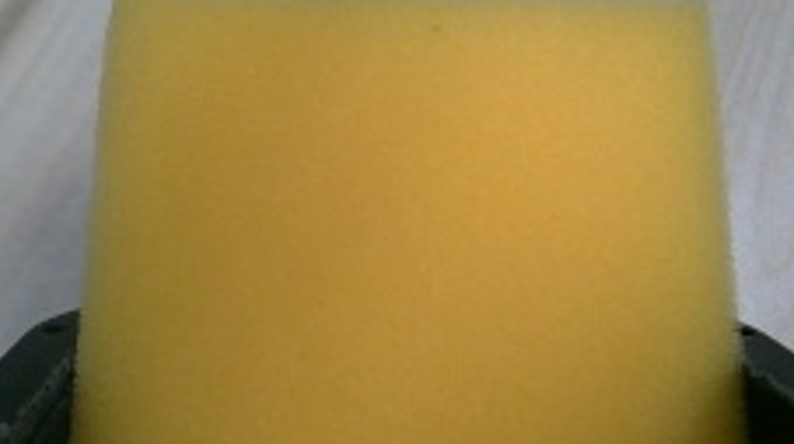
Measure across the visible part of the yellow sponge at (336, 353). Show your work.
True size ≈ 6.6 cm
Edge pixels: (82, 353), (732, 353)
Apparent size = 732 − 82 = 650 px
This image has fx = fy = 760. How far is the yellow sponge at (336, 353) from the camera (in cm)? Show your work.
Depth = focal length × true size / apparent size = 760 × 6.6 / 650 = 7.7 cm
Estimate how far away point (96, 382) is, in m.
0.075
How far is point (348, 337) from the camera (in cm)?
7.3
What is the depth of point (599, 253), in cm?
7.6
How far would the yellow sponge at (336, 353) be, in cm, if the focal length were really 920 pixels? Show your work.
Depth = focal length × true size / apparent size = 920 × 6.6 / 650 = 9.3 cm
